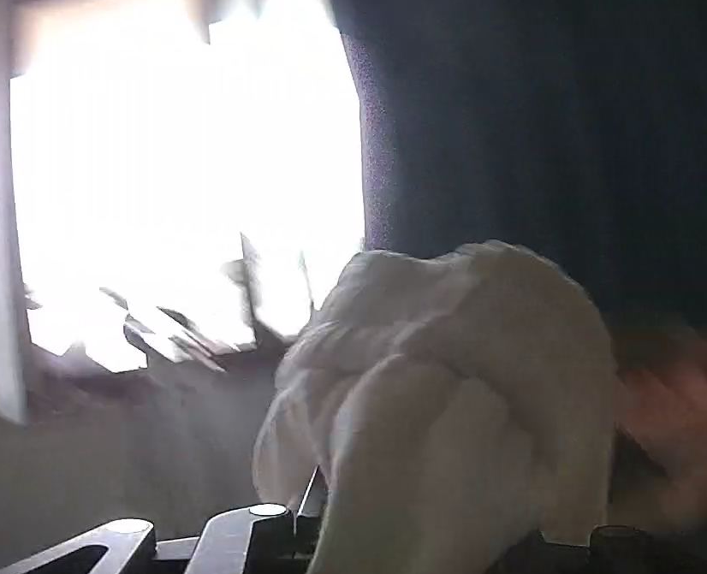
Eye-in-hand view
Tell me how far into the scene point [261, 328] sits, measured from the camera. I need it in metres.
1.873
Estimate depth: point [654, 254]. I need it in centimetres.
167.7
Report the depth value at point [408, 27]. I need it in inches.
68.5
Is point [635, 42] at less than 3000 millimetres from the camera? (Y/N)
Y.
